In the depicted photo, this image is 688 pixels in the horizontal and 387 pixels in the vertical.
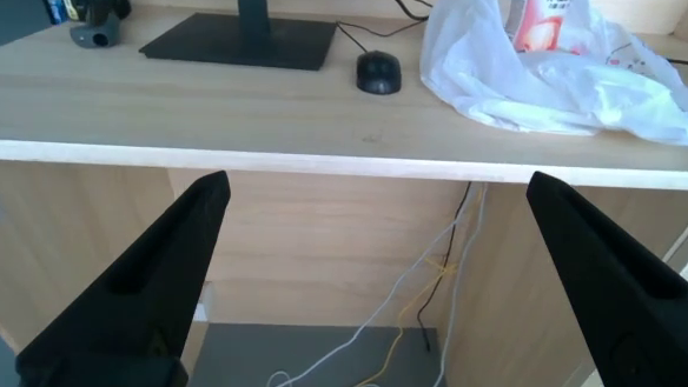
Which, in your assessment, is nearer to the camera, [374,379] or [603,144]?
[603,144]

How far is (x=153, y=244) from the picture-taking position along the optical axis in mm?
92

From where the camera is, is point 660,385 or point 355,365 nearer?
point 660,385

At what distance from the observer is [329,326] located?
4.120ft

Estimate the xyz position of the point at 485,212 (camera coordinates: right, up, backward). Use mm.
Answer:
(326, -45, -884)

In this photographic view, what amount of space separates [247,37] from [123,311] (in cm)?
54.1

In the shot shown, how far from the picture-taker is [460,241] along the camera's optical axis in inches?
39.49

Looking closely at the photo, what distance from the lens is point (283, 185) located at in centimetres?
93.2

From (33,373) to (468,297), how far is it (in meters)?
1.02

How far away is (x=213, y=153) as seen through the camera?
1.076ft

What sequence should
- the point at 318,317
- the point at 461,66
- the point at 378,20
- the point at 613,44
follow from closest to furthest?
1. the point at 461,66
2. the point at 613,44
3. the point at 378,20
4. the point at 318,317

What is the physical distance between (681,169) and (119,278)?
431mm

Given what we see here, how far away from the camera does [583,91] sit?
32.4 centimetres

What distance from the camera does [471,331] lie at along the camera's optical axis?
954mm

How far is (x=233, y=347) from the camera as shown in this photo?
1.21 m

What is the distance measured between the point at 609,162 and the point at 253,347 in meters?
1.13

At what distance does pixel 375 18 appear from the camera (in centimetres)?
70.2

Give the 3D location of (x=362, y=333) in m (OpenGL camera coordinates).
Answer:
(0.059, -0.451, -1.236)

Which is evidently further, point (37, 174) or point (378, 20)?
point (378, 20)

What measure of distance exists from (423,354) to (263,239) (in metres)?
0.62

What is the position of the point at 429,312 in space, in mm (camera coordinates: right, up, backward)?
(266, -371, -1196)

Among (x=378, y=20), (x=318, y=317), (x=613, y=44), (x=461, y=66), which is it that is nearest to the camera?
(x=461, y=66)

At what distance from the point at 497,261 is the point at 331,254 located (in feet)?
1.46
